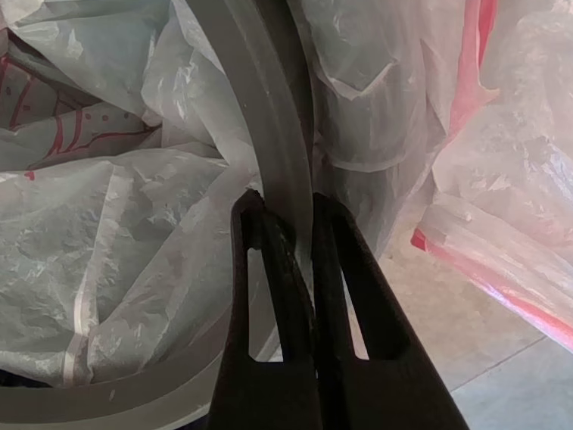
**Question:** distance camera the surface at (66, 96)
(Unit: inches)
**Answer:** 10.2 inches

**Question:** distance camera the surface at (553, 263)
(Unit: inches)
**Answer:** 11.8 inches

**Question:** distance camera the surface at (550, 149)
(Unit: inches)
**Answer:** 11.0 inches

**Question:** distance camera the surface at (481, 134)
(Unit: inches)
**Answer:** 12.1 inches

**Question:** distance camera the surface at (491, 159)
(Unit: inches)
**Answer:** 12.2 inches

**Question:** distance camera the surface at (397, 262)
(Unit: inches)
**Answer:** 19.5 inches

